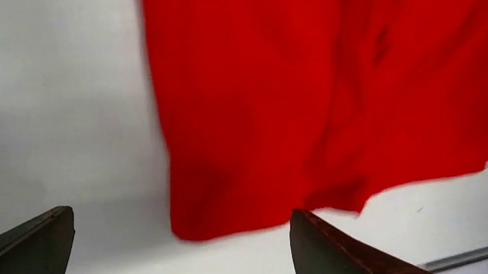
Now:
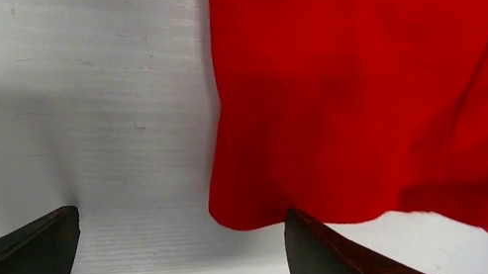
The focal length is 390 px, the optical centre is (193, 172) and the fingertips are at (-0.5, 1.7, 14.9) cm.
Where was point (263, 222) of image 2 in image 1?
[215, 232]
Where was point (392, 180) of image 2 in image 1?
[297, 186]
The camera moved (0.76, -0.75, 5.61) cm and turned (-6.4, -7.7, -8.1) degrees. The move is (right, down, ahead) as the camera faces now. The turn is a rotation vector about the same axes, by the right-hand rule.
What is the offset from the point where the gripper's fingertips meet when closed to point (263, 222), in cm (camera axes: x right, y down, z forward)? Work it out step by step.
In image 1: (215, 232)
Lens distortion: small
With the camera's turn undone = (215, 232) rotated by (6.4, 7.7, 8.1) degrees = (262, 195)
Parallax in y = 195 - 222 = -27 px
Pixels from centre = 195 - 172 = 23 px
Depth = (focal length * move down - pixels from centre * move ahead) / parallax = (390 * (-0.75) - 23 * 5.61) / (-27) = (-292.5 - 129.03) / (-27) = -421.53 / (-27) = 15.6 cm
Right of the camera = (x - centre x) * depth / focal length = (263 - 193) * 15.6 / 390 = 2.8 cm
Down from the camera = (y - centre y) * depth / focal length = (222 - 172) * 15.6 / 390 = 2.0 cm
From the fingertips = (right, down, depth) - fingertips = (2.8, 2.0, 15.6) - (-0.5, 1.7, 14.9) = (3.3, 0.3, 0.7) cm
Between the fingers? maybe
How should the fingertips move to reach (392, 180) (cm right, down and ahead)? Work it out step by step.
In image 1: (297, 186)
Lens distortion: small
With the camera's turn undone = (297, 186) rotated by (6.4, 7.7, 8.1) degrees = (355, 161)
Parallax in x = 355 - 392 = -37 px
Pixels from centre = 355 - 193 = 162 px
Depth = (focal length * move right - pixels from centre * move ahead) / parallax = (390 * 0.76 - 162 * 5.61) / (-37) = (296.4 - 908.82) / (-37) = -612.42 / (-37) = 16.6 cm
Right of the camera = (x - centre x) * depth / focal length = (392 - 193) * 16.6 / 390 = 8.5 cm
Down from the camera = (y - centre y) * depth / focal length = (180 - 172) * 16.6 / 390 = 0.3 cm
From the fingertips = (right, down, depth) - fingertips = (8.5, 0.3, 16.6) - (-0.5, 1.7, 14.9) = (9.0, -1.4, 1.7) cm
Between the fingers? no
